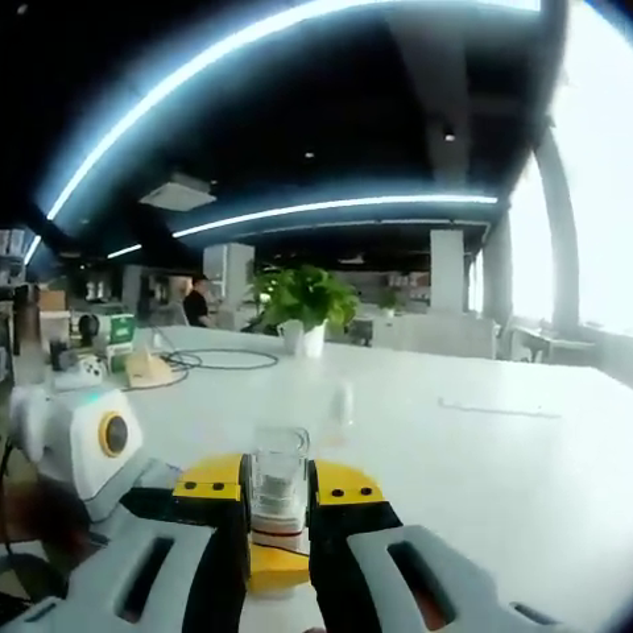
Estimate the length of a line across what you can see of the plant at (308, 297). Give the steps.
Physical size ≈ 30.2 cm
Endpoints: (264, 303), (353, 292)
Size in the image = √((353 - 264)² + (303 - 292)²) = 90 px
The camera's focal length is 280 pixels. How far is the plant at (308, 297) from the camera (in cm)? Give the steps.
Depth = focal length × physical size / size in the image = 280 × 30.2 / 90 = 94.0 cm
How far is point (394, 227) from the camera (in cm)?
490.2
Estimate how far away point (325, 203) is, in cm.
400.0
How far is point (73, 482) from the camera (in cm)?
9.3
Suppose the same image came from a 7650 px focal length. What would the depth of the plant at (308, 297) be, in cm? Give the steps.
Depth = focal length × physical size / size in the image = 7650 × 30.2 / 90 = 2567.0 cm
